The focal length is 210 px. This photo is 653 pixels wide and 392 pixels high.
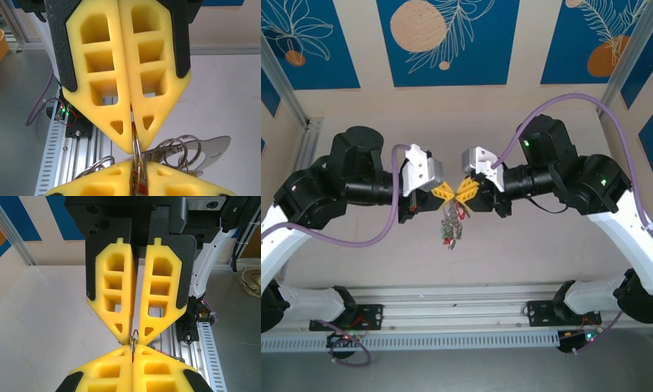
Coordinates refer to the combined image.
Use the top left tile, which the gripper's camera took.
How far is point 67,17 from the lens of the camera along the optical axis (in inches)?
2.93

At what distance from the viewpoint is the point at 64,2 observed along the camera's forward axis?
74 millimetres

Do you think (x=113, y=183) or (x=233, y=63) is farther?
(x=233, y=63)

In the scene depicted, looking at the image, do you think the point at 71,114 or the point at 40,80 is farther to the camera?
the point at 40,80

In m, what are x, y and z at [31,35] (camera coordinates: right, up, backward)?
(-0.366, 0.232, -0.771)

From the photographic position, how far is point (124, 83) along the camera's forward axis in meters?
0.078

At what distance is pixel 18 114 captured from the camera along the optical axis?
596 millimetres

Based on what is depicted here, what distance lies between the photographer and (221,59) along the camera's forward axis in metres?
0.724

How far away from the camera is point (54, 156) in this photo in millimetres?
525

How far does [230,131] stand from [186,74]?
0.553 meters

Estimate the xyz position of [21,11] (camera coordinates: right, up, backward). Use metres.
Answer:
(-0.366, 0.289, -0.697)

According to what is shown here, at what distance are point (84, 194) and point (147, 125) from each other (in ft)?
0.111

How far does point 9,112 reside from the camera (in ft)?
1.972

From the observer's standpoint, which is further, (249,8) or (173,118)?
(249,8)

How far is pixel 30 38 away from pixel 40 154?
463 millimetres

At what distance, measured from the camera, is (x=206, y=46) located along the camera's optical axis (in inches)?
32.30

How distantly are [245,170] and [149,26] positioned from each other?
1.762 feet
